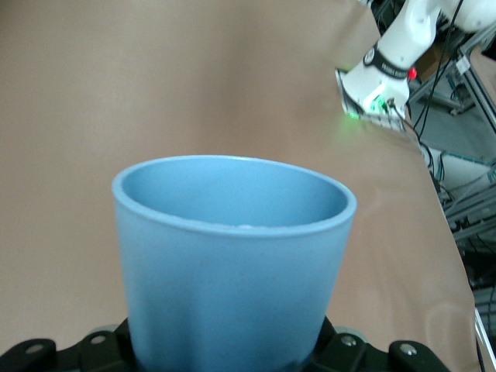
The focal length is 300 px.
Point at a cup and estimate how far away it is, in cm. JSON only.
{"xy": [232, 263], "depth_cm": 7.3}
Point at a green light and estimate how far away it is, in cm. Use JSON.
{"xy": [377, 101], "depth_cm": 88.8}
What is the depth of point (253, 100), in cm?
73.9
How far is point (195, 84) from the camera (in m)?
0.69
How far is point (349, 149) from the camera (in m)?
0.78
